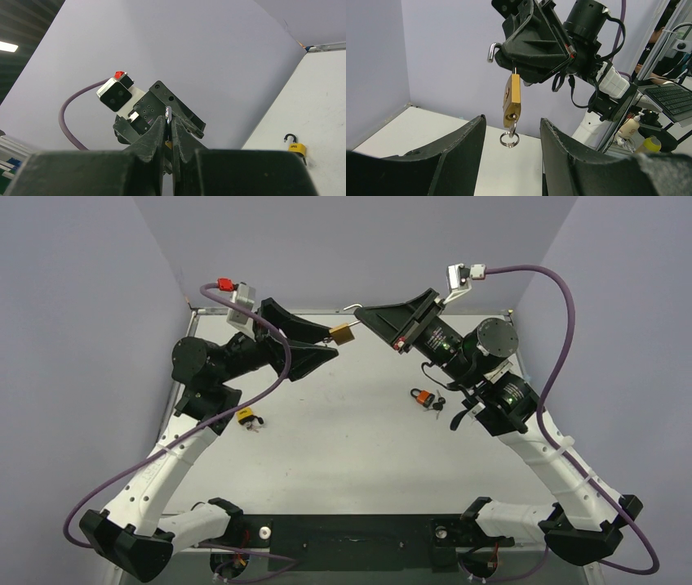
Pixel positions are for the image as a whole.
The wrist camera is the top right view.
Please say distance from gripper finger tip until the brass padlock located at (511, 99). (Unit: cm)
2.4

